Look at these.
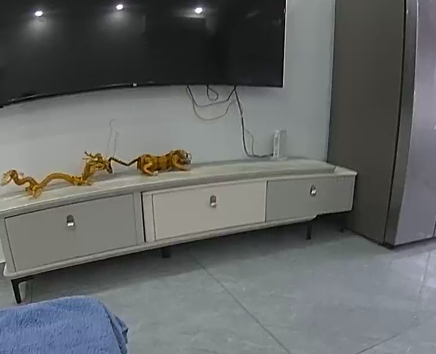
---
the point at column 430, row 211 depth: 1.86 meters.
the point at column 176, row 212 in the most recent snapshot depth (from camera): 1.60 meters.
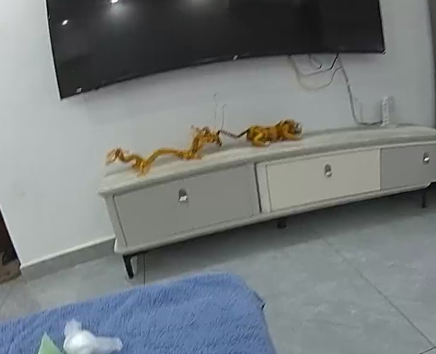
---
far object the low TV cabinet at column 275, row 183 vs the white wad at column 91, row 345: The low TV cabinet.
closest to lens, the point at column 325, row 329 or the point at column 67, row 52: The point at column 325, row 329.
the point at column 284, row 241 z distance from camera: 1.59 meters.
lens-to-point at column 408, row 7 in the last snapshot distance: 1.74 meters.
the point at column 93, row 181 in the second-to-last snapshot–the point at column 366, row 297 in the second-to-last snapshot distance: 1.26 meters.
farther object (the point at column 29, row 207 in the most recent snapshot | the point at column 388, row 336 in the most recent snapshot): The point at column 29, row 207 in the most recent snapshot.
